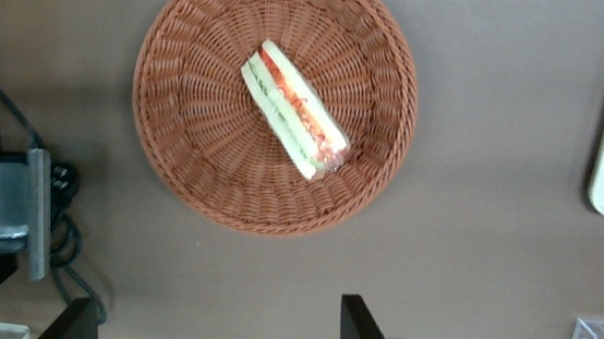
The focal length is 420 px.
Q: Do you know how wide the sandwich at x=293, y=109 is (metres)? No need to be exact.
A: Roughly 0.05 metres.
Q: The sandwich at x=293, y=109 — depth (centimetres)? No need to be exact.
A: About 40 centimetres.
